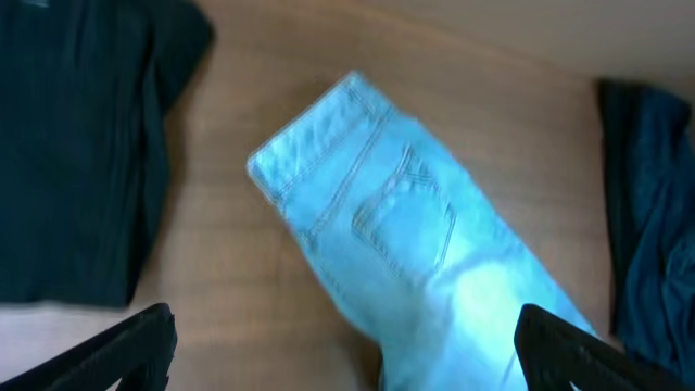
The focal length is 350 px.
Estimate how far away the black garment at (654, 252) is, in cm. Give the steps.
Actual size ≈ 46.3 cm
Edge pixels: (643, 85), (662, 365)
Size in the image = √((662 - 643)² + (365 - 85)²) = 281 px
Depth = focal length × actual size / size in the image = 350 × 46.3 / 281 = 57.7 cm
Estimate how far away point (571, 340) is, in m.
0.07
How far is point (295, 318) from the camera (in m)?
0.34
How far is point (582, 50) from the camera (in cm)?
53.0
